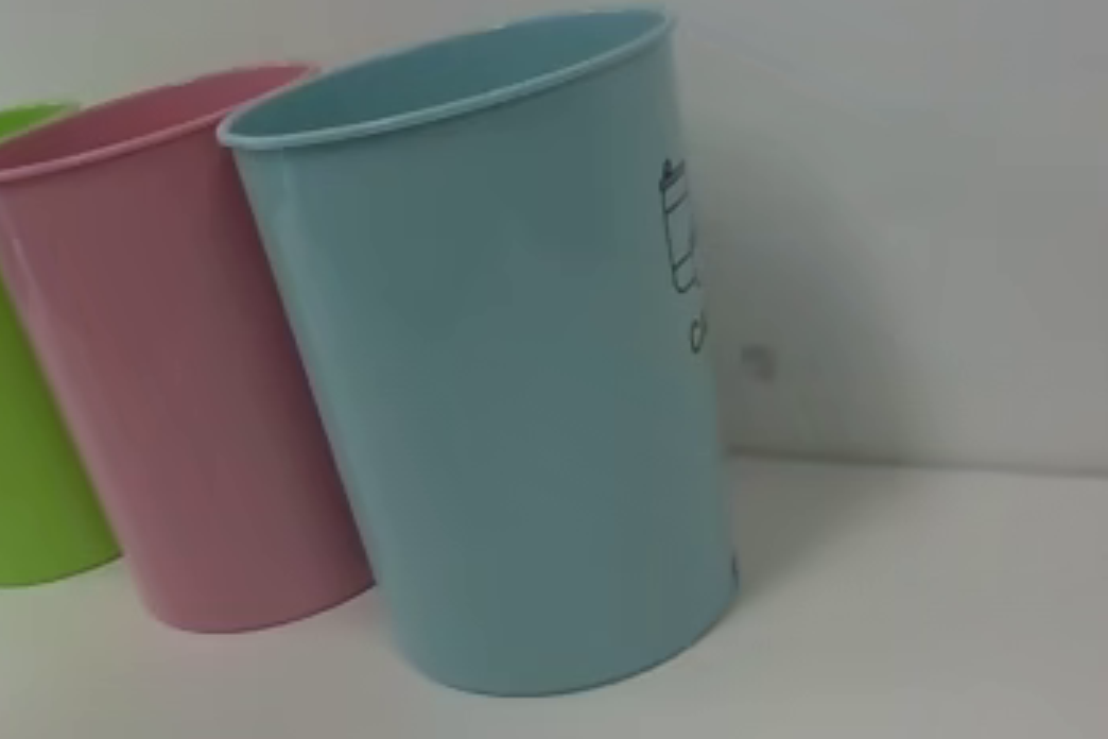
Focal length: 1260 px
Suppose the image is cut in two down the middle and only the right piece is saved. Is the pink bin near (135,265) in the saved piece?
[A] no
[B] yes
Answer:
[A] no
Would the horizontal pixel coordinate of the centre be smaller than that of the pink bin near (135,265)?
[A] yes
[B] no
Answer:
[B] no
